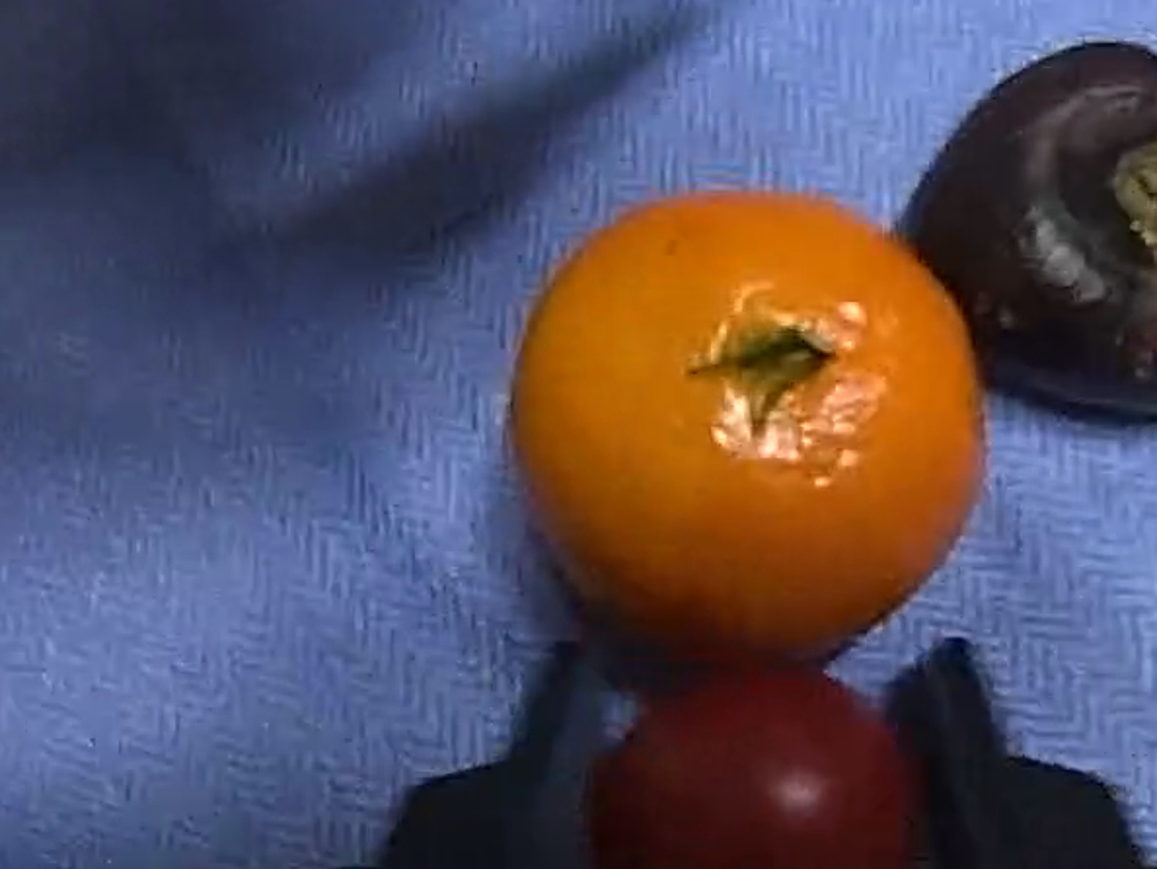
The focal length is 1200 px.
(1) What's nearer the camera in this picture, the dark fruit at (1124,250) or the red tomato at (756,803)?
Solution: The red tomato
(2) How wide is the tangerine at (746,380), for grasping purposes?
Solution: 45 millimeters
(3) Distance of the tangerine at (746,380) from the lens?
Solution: 105 millimeters
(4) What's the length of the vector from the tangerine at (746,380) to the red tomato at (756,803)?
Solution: 38 millimeters
